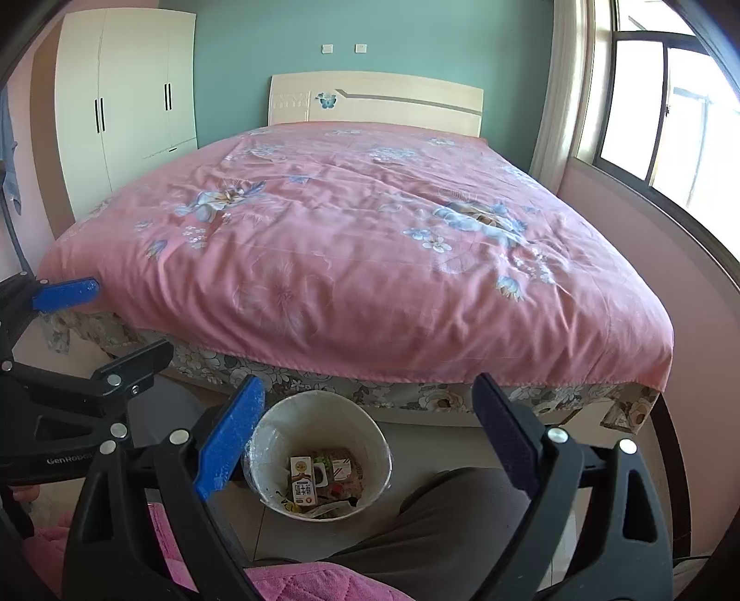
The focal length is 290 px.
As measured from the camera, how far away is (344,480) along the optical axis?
59.2 centimetres

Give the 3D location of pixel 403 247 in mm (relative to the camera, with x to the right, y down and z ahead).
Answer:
(57, -87, 434)

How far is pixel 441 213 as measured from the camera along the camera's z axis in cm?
55.6

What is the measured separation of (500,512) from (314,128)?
2.11 meters

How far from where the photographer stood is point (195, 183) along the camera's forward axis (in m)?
0.71

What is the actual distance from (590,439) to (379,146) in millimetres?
1530

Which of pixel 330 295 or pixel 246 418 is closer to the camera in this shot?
pixel 246 418

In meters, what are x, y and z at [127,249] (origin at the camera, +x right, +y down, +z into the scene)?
(-0.473, -0.106, 0.406)

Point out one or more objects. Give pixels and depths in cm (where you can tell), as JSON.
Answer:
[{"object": "window", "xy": [671, 120]}, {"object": "small drink carton", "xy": [303, 481], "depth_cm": 53.8}, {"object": "white wardrobe", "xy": [125, 107]}, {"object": "pink floral cover", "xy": [352, 250], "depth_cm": 42.3}]

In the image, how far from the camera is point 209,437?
0.07 meters

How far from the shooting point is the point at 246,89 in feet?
6.14

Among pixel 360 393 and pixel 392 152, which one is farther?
pixel 392 152

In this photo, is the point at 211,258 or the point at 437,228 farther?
the point at 437,228

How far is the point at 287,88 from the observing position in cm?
181.7

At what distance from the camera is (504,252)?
0.47m

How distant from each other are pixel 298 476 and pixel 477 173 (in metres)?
1.13

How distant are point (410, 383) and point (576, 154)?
6.953 ft

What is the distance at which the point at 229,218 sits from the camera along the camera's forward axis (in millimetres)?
487
